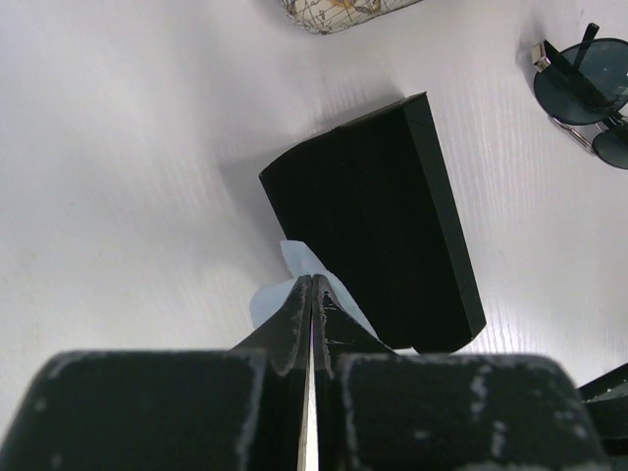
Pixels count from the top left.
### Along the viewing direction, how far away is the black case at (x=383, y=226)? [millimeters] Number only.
246

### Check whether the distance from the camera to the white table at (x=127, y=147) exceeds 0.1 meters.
yes

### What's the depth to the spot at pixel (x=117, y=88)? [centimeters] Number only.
18.7

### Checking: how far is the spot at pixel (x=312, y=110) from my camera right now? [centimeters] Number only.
21.7

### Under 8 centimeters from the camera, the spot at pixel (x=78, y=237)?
no

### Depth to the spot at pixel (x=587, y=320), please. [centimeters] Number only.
33.3

